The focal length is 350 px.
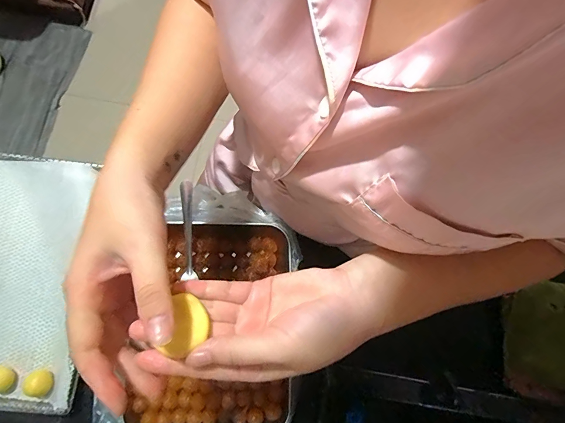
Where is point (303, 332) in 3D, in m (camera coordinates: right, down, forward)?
(0.013, 0.076, 0.217)

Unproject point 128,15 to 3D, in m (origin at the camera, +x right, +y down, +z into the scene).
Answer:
(-0.705, -0.901, 1.585)

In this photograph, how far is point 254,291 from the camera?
0.26 m

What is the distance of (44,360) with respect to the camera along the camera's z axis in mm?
431

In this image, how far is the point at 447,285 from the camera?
26.5 centimetres

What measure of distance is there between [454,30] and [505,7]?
0.02 m

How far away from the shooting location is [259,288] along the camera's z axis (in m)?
0.26

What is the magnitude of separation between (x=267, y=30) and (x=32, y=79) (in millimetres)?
1631

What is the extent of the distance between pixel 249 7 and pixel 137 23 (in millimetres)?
1751

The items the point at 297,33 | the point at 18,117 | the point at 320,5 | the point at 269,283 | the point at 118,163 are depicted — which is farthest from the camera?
the point at 18,117

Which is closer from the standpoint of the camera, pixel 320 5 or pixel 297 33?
pixel 320 5

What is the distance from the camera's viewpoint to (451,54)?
150 millimetres

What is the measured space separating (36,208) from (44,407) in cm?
24.9

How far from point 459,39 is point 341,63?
0.194ft

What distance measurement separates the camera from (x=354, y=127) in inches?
7.84

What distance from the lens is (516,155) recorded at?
161 mm

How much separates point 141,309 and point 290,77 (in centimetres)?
16.2

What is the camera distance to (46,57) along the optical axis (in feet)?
4.72

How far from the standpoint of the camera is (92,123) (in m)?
1.47

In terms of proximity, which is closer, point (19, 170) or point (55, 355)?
point (55, 355)

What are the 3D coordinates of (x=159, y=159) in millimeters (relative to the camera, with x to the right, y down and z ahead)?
(-90, -38, 254)

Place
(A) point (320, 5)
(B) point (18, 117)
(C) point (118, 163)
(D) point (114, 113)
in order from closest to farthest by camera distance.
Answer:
(A) point (320, 5)
(C) point (118, 163)
(B) point (18, 117)
(D) point (114, 113)

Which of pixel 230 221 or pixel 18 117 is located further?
pixel 18 117
